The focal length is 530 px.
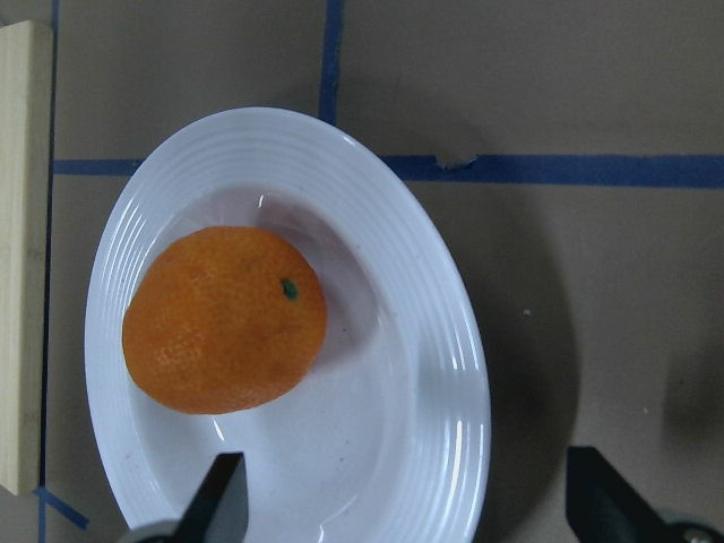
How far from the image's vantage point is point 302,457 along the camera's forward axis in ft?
0.763

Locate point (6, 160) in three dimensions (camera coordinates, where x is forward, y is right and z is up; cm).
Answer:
(37.3, -25.5, 8.0)

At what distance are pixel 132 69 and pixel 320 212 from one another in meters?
0.187

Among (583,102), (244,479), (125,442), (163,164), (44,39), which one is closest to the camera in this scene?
(244,479)

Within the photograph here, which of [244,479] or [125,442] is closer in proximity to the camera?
[244,479]

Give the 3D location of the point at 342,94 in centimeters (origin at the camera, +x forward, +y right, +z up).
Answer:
(22.3, -0.9, 7.5)

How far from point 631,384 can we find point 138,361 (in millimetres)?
165

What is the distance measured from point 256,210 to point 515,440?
0.445 feet

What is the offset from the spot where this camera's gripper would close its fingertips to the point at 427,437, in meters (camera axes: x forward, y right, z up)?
(0.012, 0.009, 0.004)

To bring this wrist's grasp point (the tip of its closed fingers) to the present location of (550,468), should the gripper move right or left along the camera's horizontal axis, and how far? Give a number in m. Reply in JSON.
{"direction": "right", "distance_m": 0.052}

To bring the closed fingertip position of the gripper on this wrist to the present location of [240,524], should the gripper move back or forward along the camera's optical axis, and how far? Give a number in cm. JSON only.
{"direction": "back", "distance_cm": 2.2}

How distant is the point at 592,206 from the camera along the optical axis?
0.170 m

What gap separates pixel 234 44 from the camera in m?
0.258

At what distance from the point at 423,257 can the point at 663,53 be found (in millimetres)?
94

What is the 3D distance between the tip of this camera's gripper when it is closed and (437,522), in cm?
2.8

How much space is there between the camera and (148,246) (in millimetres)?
254

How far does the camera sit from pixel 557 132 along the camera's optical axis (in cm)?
17.5

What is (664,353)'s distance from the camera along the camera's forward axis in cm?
16.0

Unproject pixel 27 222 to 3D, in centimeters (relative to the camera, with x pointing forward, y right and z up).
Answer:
(36.0, -23.1, 3.4)

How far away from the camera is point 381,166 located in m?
0.173

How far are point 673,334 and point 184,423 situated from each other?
22.0cm

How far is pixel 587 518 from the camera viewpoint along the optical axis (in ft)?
0.433

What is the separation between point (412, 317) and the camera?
0.172 meters

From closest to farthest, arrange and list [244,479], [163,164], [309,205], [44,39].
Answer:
[244,479], [309,205], [163,164], [44,39]

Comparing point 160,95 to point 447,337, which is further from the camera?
point 160,95

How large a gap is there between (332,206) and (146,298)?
0.073 metres

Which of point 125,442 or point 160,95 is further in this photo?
point 160,95
